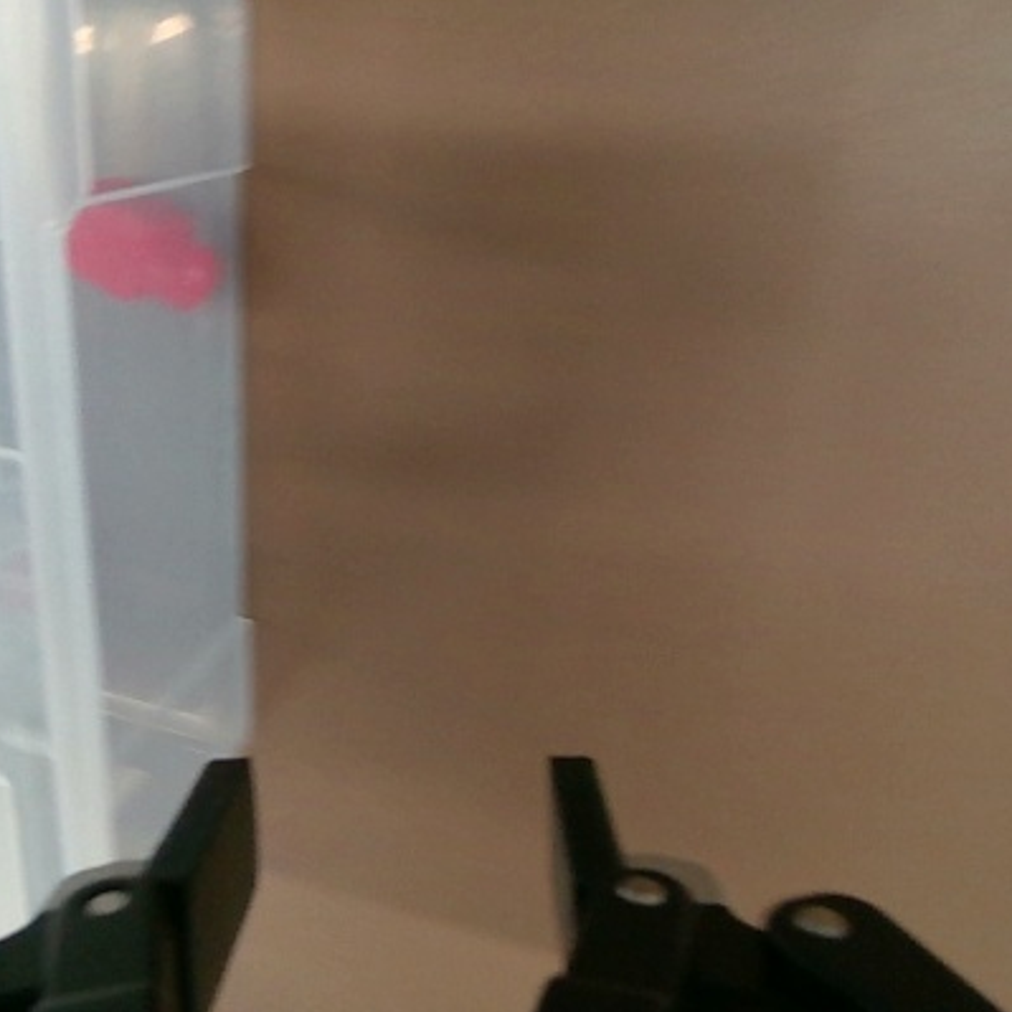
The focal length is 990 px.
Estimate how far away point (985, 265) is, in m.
0.30
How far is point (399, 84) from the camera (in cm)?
33.4
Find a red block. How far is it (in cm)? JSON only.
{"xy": [140, 254], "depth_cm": 32.9}
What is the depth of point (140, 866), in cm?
12.5
